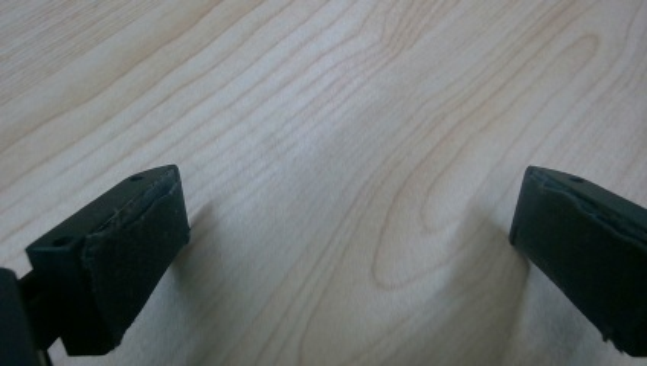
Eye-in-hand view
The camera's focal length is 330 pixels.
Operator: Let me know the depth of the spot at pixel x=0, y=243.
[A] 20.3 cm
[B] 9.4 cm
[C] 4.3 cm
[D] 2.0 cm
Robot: [B] 9.4 cm
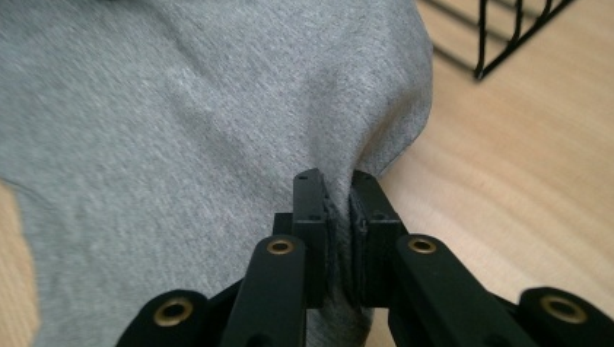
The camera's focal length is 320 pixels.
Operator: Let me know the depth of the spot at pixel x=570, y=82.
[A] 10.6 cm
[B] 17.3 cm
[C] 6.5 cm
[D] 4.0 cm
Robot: [B] 17.3 cm
